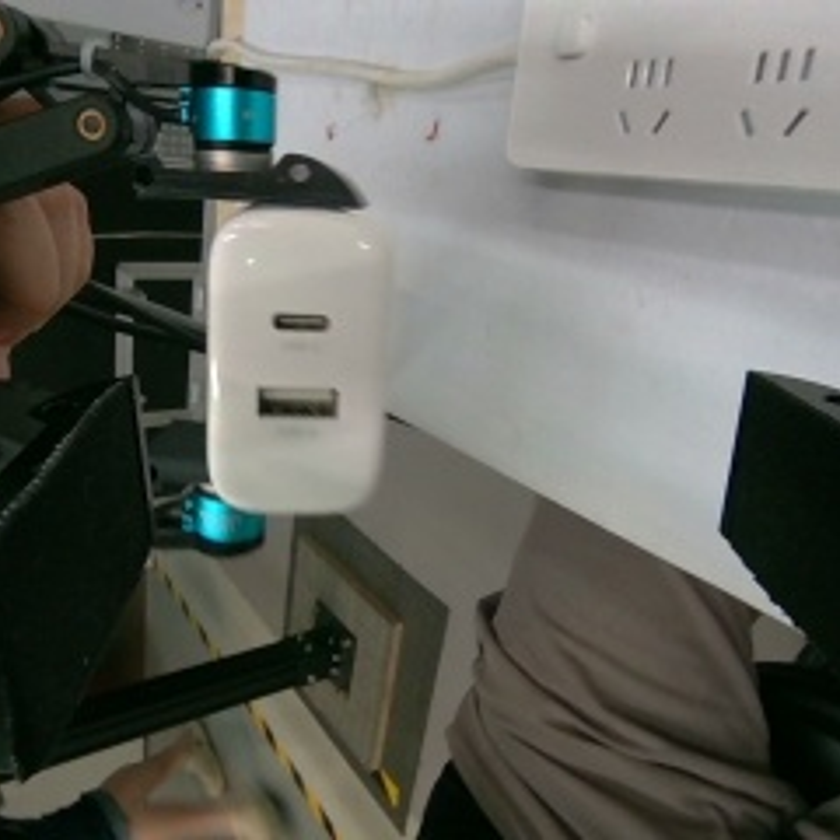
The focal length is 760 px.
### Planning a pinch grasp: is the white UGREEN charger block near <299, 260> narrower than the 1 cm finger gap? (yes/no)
No

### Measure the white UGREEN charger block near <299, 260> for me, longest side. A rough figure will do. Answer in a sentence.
That's around 5 cm.

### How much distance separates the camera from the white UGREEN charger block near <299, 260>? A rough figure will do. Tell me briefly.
Close to 11 cm.

